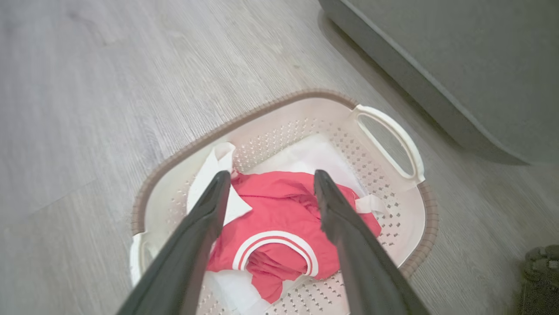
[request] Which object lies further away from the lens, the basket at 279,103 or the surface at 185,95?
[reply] The surface at 185,95 is the more distant one.
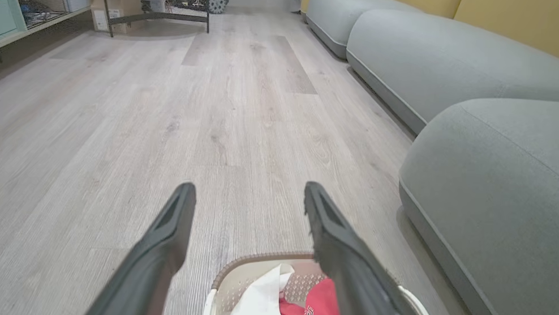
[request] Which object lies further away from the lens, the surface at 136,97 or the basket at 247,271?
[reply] The surface at 136,97 is the more distant one.
